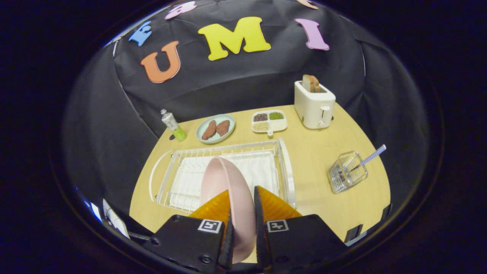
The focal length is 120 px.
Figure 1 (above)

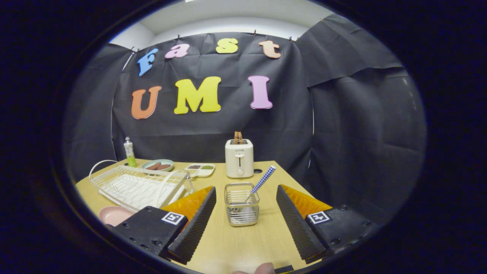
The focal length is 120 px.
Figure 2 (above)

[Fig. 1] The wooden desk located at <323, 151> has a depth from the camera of 38.6 cm.
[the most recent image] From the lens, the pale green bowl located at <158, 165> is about 57.7 cm away.
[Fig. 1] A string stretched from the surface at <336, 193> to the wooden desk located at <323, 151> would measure 18.8 cm.
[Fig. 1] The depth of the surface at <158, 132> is 89.3 cm.
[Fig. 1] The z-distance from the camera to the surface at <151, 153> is 60.0 cm.
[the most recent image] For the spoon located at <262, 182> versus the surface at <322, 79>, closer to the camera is the spoon located at <262, 182>.
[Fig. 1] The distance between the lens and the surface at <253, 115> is 64.5 cm.
